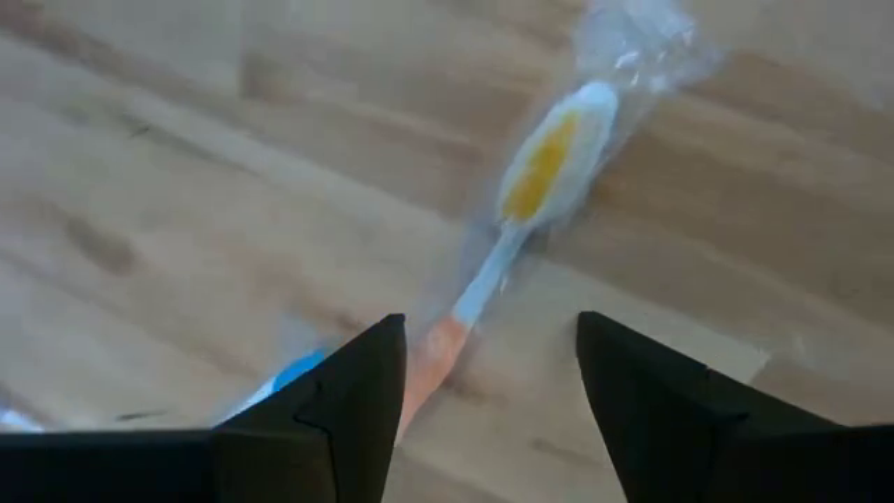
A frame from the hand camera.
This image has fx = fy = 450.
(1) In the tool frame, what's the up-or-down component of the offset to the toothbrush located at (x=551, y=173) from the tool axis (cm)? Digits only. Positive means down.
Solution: -3.7
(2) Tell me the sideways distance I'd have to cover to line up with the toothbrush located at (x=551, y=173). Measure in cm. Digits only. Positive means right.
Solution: 1.0
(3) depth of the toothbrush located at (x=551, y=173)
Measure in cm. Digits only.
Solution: 10.0
